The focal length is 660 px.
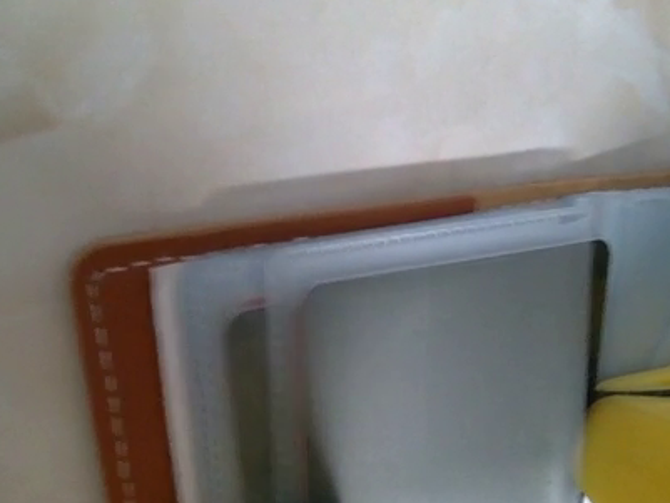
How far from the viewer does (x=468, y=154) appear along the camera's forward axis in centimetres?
10.1

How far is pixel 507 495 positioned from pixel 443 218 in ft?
0.164

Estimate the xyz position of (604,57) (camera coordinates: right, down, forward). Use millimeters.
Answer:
(43, -31, 110)

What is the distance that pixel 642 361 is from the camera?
0.389 feet

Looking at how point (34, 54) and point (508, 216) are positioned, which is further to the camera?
point (508, 216)

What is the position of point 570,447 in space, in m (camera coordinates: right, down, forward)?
(0.042, 0.035, 0.115)

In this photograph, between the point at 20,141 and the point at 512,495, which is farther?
the point at 512,495

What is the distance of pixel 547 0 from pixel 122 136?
2.59 inches

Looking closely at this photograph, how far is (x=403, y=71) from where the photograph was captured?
93 millimetres

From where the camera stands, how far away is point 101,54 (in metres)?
0.074

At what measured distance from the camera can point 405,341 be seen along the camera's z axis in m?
0.095

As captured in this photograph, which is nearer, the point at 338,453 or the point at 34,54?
the point at 34,54

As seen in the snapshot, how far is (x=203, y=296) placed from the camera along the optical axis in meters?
0.082

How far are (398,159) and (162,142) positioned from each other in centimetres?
3.4

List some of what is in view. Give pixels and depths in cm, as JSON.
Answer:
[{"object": "grey card", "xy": [445, 403], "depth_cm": 10.0}, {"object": "card holder", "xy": [111, 403], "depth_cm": 8.1}]

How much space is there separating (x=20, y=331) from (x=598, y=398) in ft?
0.302

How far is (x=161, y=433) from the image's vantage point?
0.273ft

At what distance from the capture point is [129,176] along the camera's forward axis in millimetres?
78
